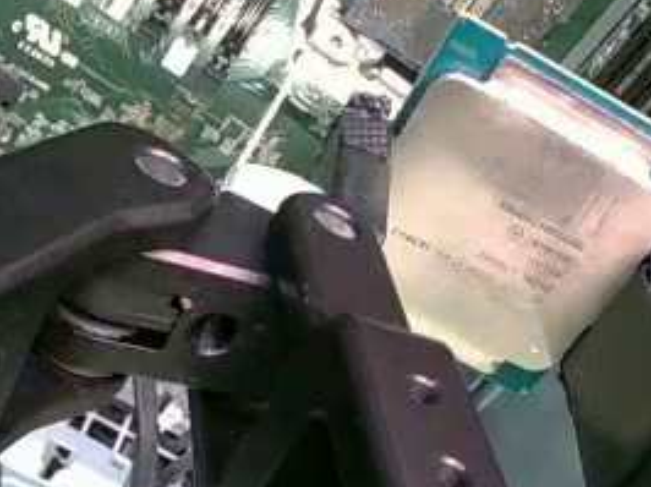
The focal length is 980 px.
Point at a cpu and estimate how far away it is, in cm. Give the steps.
Position in the image: (529, 204)
Edges: (391, 143), (623, 280)
Span in pixels = √((623 − 391)² + (280 − 143)²) = 269 px
Physical span ≈ 4.2 cm
Distance = focal length × physical span ÷ span in pixels = 980 × 4.2 ÷ 269 = 15.3 cm
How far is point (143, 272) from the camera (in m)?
0.100
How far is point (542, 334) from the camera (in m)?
0.157
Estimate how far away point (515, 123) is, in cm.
13.7
